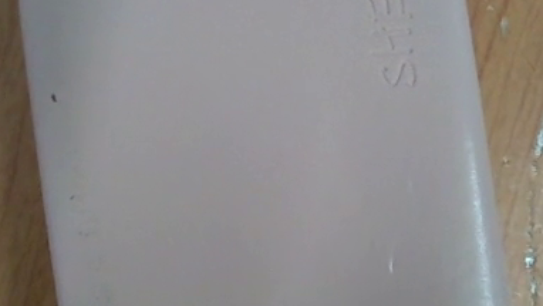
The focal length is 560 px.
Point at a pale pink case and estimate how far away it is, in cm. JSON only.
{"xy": [275, 234], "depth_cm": 8.2}
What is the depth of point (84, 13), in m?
0.081
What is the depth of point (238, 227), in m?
0.081
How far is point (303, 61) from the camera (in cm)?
8.2
